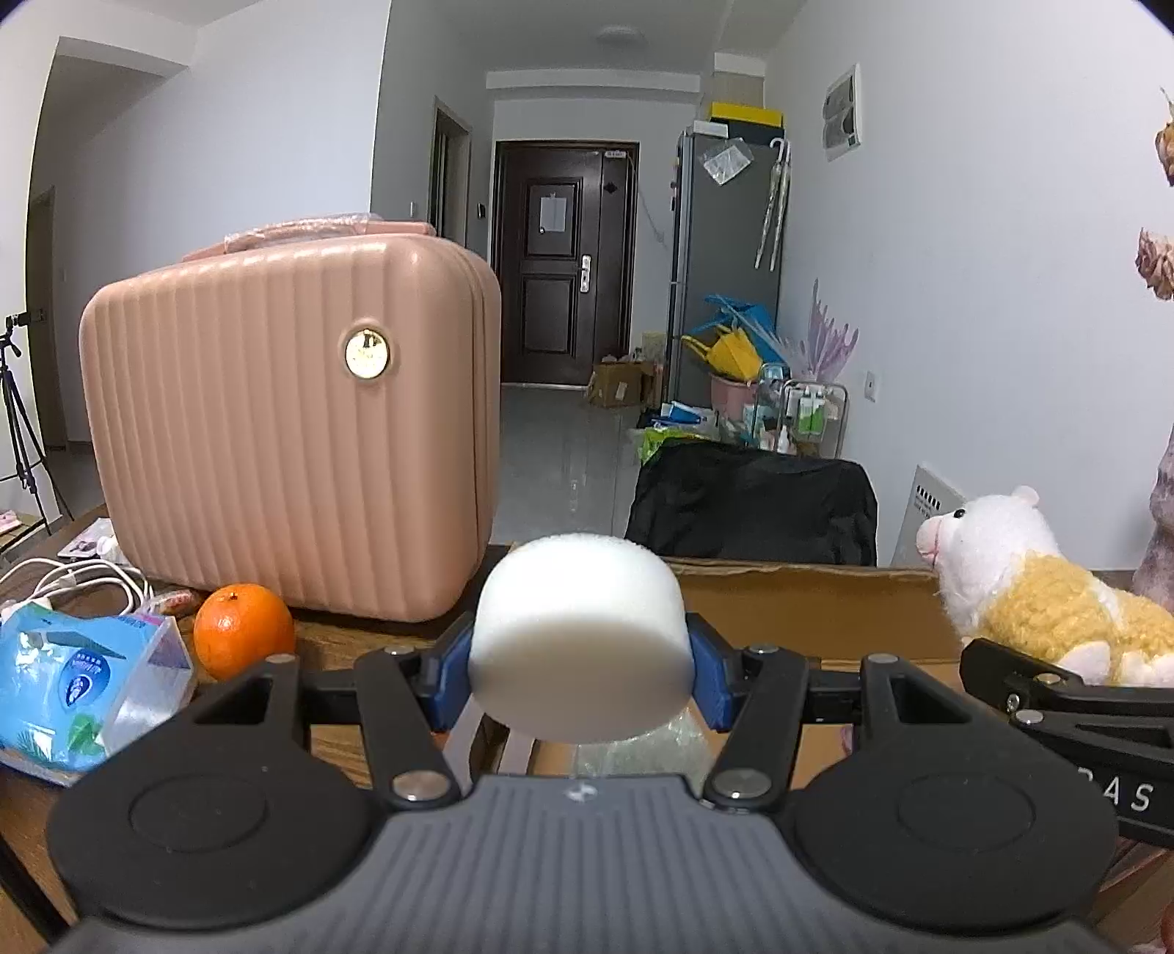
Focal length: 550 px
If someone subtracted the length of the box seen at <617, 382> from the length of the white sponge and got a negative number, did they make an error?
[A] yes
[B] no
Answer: B
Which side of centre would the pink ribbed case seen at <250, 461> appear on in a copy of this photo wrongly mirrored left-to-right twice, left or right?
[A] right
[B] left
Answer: B
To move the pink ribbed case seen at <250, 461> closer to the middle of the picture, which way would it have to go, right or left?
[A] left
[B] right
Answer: B
